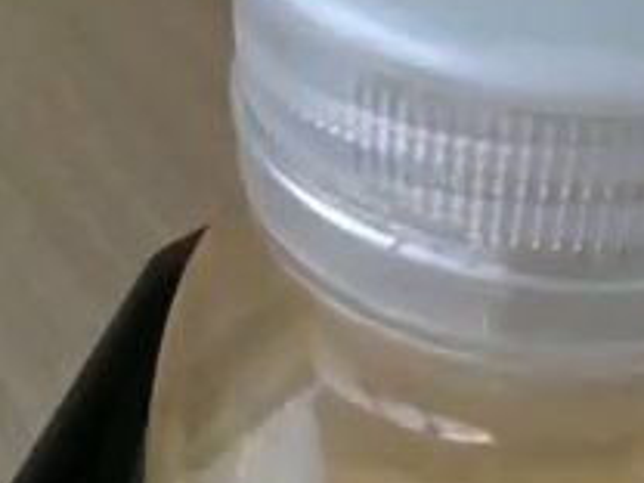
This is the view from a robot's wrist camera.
Is point column 38, row 289 set back farther from the camera than point column 113, row 41? Reply YES or NO.
NO
If you measured straight from point column 113, row 41 to point column 78, row 193 with a ruler, what would you get? I need it in meters. Digits only.
0.077
Find the depth of point column 78, row 193. I need it in meters. Digits only.
0.343
Checking: how far is point column 147, row 122 from my camera right now? I need it in meters. Digits only.
0.367
